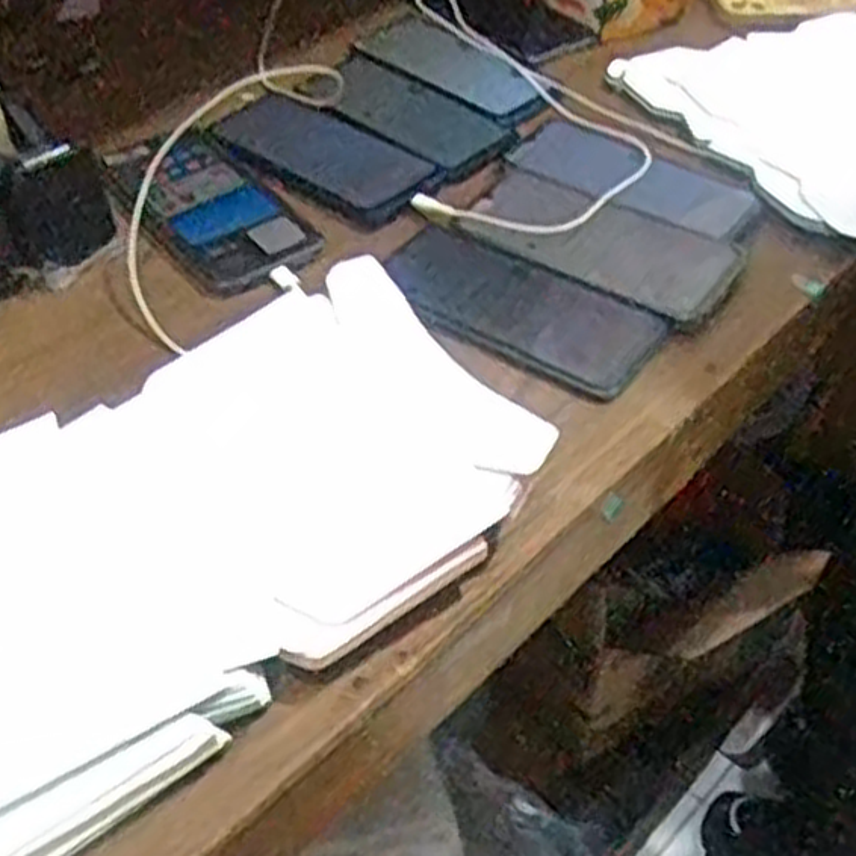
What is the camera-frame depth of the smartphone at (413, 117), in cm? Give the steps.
Opposite edges: (339, 67), (500, 153)
Physical size across the line of sight: about 12.5 cm
Size in the image = sqrt((500 - 339)^2 + (153 - 67)^2) = 183 px
Focal length: about 1100 px
Depth = focal length * physical size / size in the image = 1100 * 12.5 / 183 = 75.1 cm
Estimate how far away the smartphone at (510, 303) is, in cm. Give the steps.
Opposite edges: (387, 260), (643, 365)
Physical size across the line of sight: about 15.6 cm
Size in the image = sqrt((643 - 387)^2 + (365 - 260)^2) = 277 px
Depth = focal length * physical size / size in the image = 1100 * 15.6 / 277 = 61.9 cm
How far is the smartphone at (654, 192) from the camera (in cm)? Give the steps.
Opposite edges: (527, 140), (752, 222)
Physical size across the line of sight: about 15.6 cm
Size in the image = sqrt((752 - 527)^2 + (222 - 140)^2) = 239 px
Depth = focal length * physical size / size in the image = 1100 * 15.6 / 239 = 71.8 cm
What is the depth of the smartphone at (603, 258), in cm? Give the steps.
Opposite edges: (491, 192), (727, 295)
Physical size across the line of sight: about 15.5 cm
Size in the image = sqrt((727 - 491)^2 + (295 - 192)^2) = 257 px
Depth = focal length * physical size / size in the image = 1100 * 15.5 / 257 = 66.3 cm
